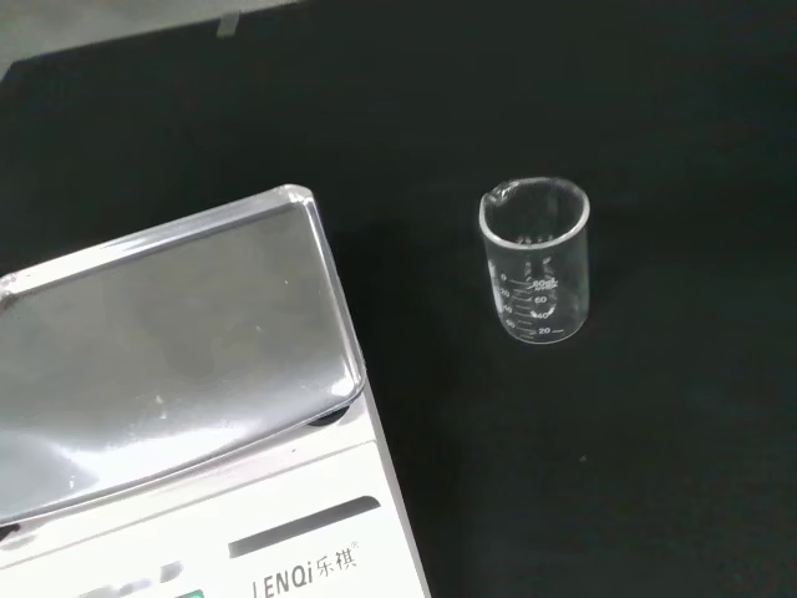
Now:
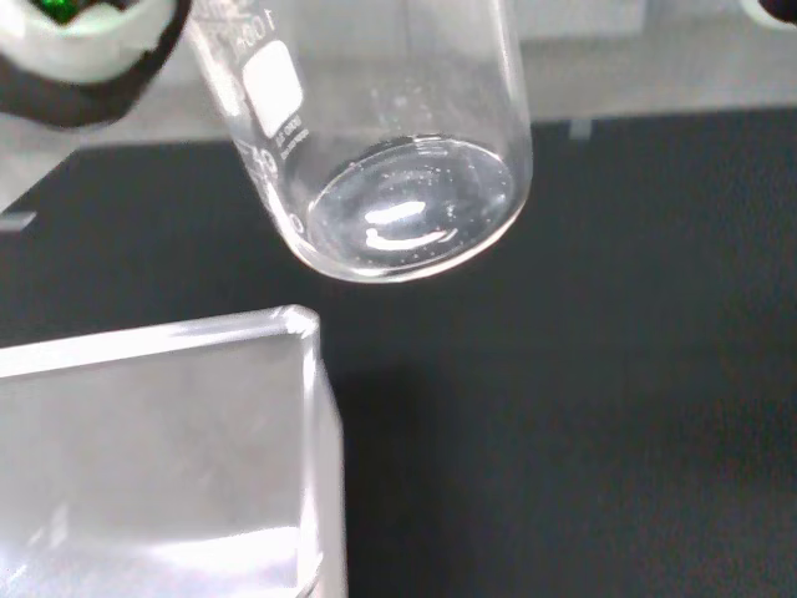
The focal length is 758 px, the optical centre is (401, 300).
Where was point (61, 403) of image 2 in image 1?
[113, 294]
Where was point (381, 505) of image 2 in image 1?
[386, 332]
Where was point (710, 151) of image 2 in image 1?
out of view
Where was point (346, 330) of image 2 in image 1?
[322, 199]
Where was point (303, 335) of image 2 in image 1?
[304, 202]
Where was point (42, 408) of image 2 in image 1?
[98, 300]
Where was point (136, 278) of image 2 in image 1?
[115, 182]
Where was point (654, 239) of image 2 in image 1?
[573, 74]
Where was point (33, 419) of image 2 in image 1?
[94, 310]
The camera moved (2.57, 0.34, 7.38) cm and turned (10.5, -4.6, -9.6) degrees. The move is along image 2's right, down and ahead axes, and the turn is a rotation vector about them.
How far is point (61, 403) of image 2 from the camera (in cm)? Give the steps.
Same point in image 1: (113, 294)
Lens distortion: small
With the camera's turn undone = (113, 294) rotated by (-10.5, 4.6, 9.6) degrees = (172, 389)
Shift in x = 172 - 61 = 111 px
Pixels from centre = 172 - 401 = -229 px
Depth = (focal length * move right - pixels from centre * move ahead) / shift = (758 * 2.57 - (-229) * 7.38) / 111 = (1948.06 - (-1690.02)) / 111 = 3638.08 / 111 = 32.8 cm
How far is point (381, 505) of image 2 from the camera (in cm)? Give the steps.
Same point in image 1: (386, 332)
Lens distortion: small
With the camera's turn undone = (386, 332) rotated by (-10.5, 4.6, 9.6) degrees = (430, 476)
Shift in x = 430 - 381 = 49 px
Pixels from centre = 430 - 401 = 29 px
Depth = (focal length * move right - pixels from centre * move ahead) / shift = (758 * 2.57 - 29 * 7.38) / 49 = (1948.06 - 214.02) / 49 = 1734.04 / 49 = 35.4 cm
